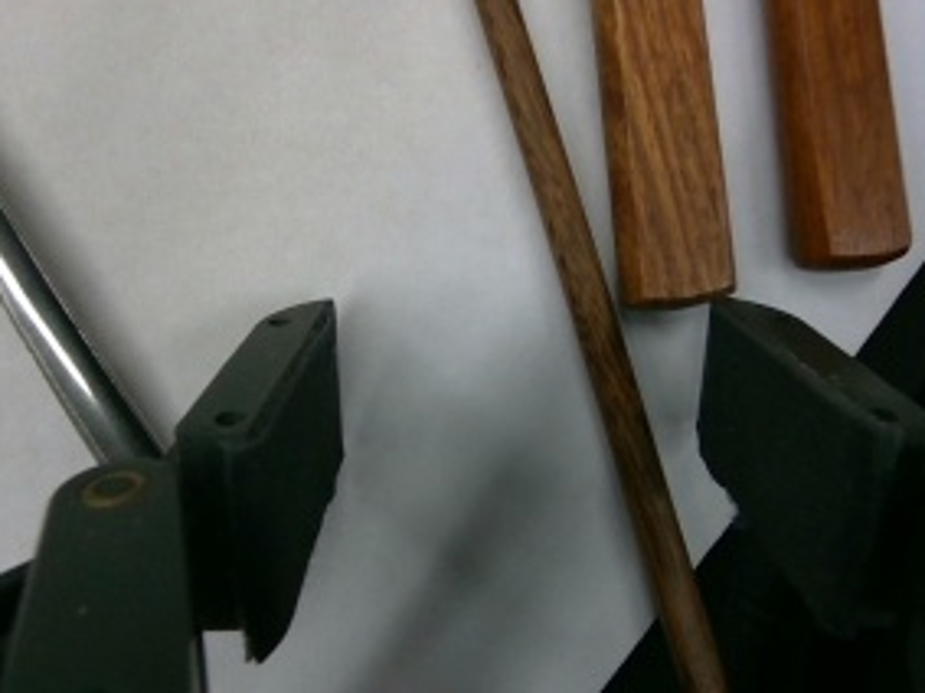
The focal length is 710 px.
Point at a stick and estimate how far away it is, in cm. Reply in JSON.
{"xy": [678, 272], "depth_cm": 10.1}
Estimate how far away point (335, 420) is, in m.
0.093
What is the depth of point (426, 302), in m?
0.110
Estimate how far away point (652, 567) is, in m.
0.109
